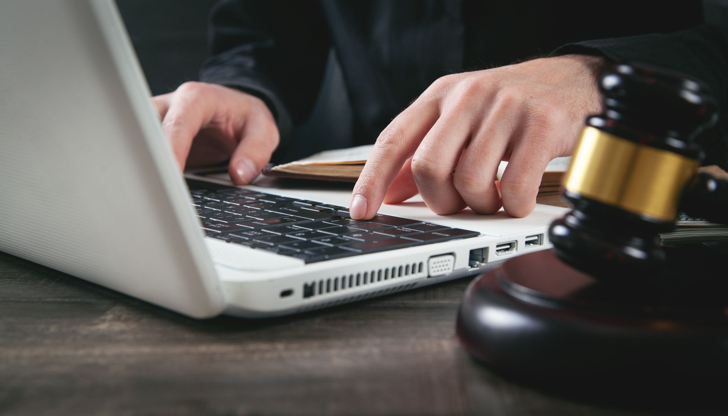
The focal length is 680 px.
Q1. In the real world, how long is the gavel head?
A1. Approximately 8.7 centimeters.

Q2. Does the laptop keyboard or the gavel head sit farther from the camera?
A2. It would be the laptop keyboard.

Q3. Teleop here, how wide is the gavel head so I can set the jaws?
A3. About 4.6 centimeters, judging by the image.

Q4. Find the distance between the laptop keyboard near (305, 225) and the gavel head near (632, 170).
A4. Best guess: 20.5 centimeters.

